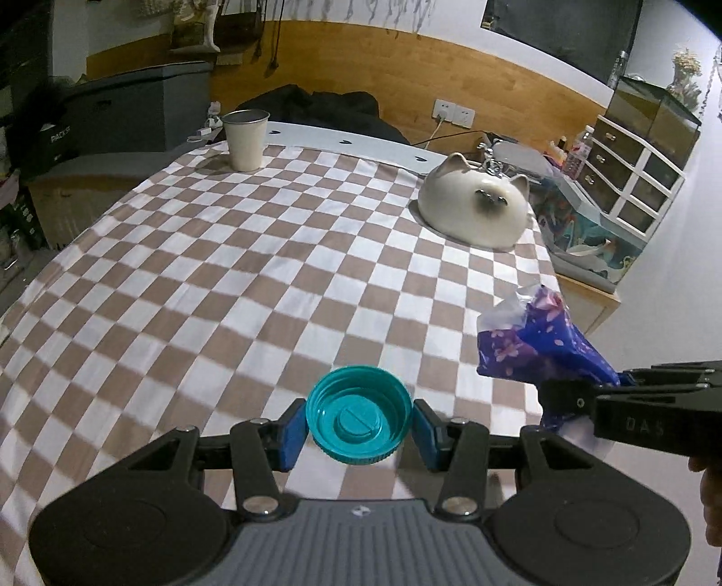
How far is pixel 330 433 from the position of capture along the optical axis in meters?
0.14

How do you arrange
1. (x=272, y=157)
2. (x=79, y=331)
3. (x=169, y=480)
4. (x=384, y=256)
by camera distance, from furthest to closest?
(x=272, y=157), (x=384, y=256), (x=79, y=331), (x=169, y=480)

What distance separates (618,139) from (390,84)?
90.1cm

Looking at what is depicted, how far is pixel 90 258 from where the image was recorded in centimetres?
34.8

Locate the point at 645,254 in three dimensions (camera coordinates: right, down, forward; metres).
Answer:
(0.965, -0.164, 0.839)

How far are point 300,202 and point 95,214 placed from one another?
1.30m

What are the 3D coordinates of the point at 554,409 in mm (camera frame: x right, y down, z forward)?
(120, 68, 173)

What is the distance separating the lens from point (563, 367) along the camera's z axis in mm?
172

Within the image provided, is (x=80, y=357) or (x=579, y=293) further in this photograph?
(x=579, y=293)

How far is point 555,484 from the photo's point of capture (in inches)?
2.22

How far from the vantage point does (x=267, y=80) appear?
4.126 ft

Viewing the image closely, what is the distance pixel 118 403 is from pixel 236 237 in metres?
0.26

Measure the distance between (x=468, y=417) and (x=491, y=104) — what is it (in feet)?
4.42

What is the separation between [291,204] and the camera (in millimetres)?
492

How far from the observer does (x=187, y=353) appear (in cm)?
27.7

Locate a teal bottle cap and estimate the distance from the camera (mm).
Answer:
[360,413], 139 mm

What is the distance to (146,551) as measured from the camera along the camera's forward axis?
3.5 centimetres

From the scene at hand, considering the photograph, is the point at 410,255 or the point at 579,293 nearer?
the point at 410,255

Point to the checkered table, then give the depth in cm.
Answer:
(253, 270), 37.0 cm
